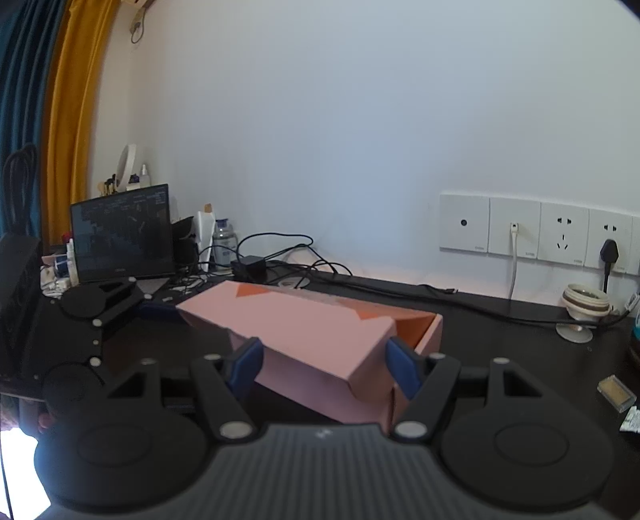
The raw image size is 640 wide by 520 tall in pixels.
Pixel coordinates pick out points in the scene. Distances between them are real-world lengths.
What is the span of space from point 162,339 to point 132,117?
1.414m

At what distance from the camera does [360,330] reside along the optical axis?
0.146 meters

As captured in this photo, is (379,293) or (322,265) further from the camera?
(322,265)

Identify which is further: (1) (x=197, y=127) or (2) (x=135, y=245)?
(1) (x=197, y=127)

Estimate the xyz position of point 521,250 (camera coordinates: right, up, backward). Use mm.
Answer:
(309, 34, -384)

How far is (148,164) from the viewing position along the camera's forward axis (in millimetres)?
1094

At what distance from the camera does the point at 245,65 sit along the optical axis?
0.626 metres

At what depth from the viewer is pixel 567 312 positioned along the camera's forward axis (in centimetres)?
32.8

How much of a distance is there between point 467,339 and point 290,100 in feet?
1.914

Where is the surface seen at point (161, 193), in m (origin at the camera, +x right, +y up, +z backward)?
(-0.415, 0.206, -0.665)

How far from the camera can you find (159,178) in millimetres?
1043

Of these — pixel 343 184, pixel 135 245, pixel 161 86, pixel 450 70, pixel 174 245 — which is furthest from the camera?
pixel 161 86

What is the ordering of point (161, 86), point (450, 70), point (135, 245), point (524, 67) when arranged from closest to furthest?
point (524, 67) → point (450, 70) → point (135, 245) → point (161, 86)

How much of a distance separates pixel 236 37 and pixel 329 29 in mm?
339

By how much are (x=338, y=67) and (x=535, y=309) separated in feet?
1.841

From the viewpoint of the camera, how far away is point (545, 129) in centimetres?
31.2

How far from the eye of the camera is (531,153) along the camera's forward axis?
0.339m

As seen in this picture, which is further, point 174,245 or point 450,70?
point 174,245

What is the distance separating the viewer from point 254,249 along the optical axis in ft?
2.510

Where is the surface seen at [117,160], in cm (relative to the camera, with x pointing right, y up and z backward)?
(-104.7, 57.5, -116.9)

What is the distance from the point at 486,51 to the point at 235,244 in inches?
29.43

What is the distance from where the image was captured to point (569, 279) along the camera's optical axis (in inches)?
13.46

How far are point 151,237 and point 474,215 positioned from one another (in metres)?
0.738
